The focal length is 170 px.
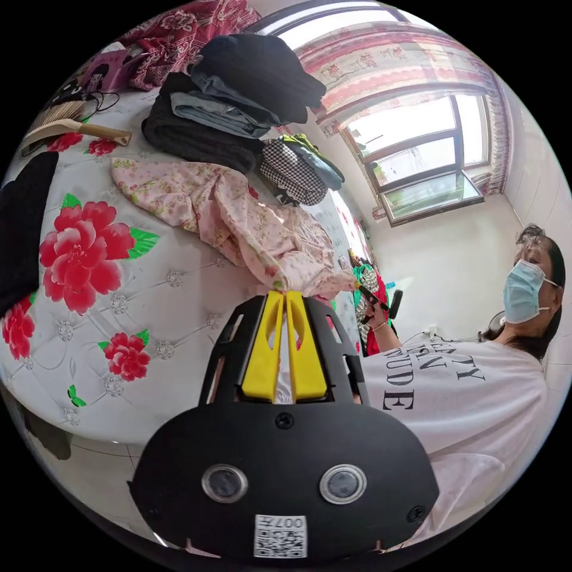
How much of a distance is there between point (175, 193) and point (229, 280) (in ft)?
0.810

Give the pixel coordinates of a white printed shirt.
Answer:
(459,393)

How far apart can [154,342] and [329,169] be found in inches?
25.78

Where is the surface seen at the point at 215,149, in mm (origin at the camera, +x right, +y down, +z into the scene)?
(-203, -400, 344)

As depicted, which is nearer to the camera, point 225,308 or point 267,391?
point 267,391

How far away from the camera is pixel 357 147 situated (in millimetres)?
1350

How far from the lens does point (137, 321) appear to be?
0.681ft

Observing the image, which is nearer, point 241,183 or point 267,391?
point 267,391

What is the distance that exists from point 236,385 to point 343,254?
3.768ft

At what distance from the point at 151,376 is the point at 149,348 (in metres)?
0.047

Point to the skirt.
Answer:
(238, 220)

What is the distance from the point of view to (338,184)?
479 mm

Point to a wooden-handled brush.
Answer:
(71,125)

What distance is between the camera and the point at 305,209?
800mm

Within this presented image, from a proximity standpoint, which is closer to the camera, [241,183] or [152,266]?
[152,266]

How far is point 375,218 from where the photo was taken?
206.7 centimetres

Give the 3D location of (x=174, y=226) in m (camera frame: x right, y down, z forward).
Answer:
(-0.235, -0.136, 0.289)

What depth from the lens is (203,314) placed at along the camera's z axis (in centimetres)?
30.9

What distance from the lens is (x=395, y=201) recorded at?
1.875 metres

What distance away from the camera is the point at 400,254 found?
1948 mm
